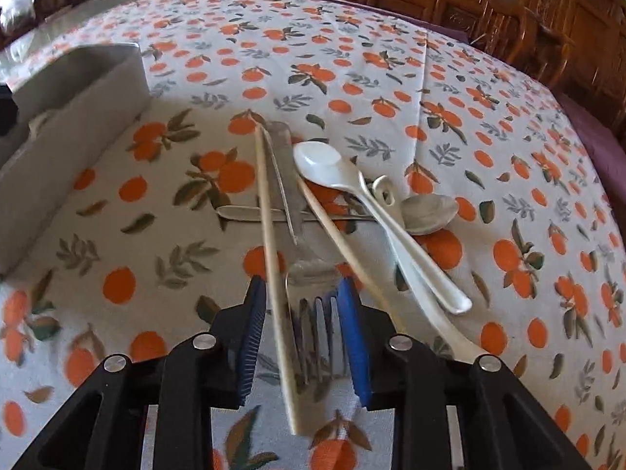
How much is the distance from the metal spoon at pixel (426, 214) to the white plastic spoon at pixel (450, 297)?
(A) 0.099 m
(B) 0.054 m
B
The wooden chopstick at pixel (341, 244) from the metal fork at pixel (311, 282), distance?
0.027 m.
